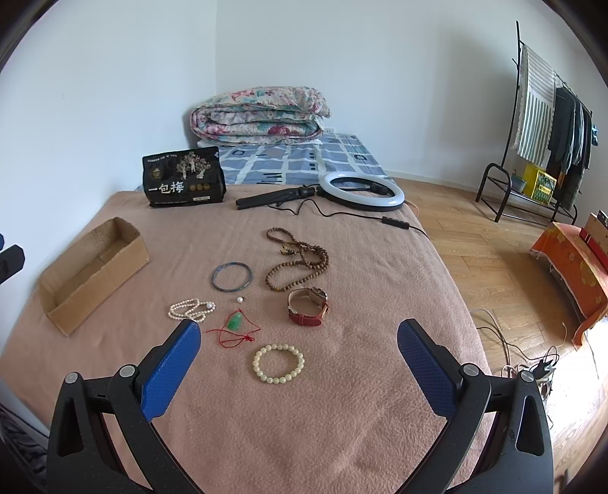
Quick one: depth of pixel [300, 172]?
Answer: about 80.2 cm
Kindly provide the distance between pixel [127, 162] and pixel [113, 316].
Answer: about 69.9 cm
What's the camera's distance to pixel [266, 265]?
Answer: about 40.7 cm
